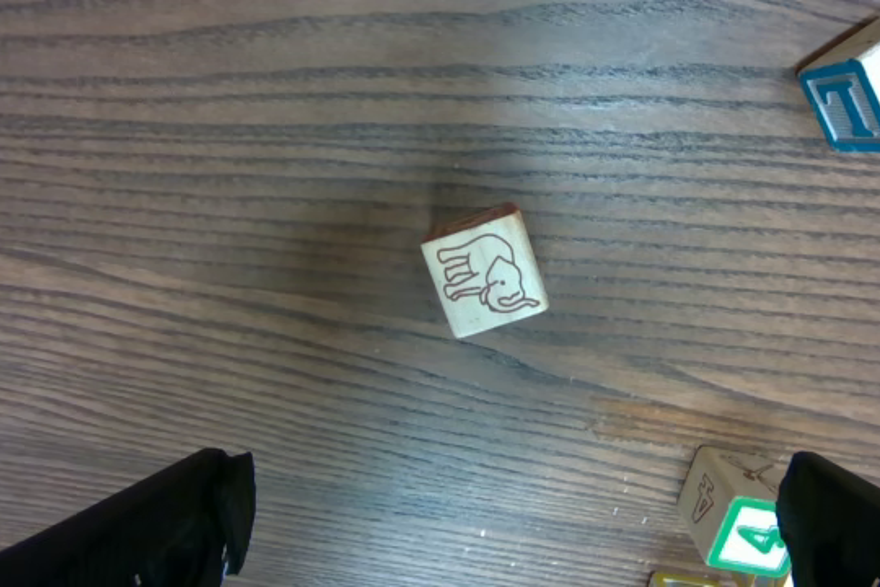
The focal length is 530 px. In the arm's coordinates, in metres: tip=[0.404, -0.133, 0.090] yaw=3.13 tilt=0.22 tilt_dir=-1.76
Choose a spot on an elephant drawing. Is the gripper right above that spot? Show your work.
Elephant drawing: pixel (481, 278)
Spot straight below the gripper: (483, 325)
Offset right in the image ≈ 0.000 m
Offset up in the image ≈ 0.024 m
Image right, in the arm's axes = (cos(yaw), sin(yaw)) = (cos(3.13), sin(3.13)) = (-1.000, 0.012)
Image up, in the arm's axes = (-sin(yaw), cos(yaw)) = (-0.012, -1.000)
Move = offset right × image right + offset up × image up = 0.000 × (-1.000, 0.012) + 0.024 × (-0.012, -1.000) = (0.000, -0.024) m
Target = tip + move = (0.404, -0.133) + (0.000, -0.024) = (0.404, -0.157) m
Distance to move = √(0.000² + (-0.024)²) = 0.024 m
Lined up (within 0.02 m)? 0.024 ≥ 0.02, so no
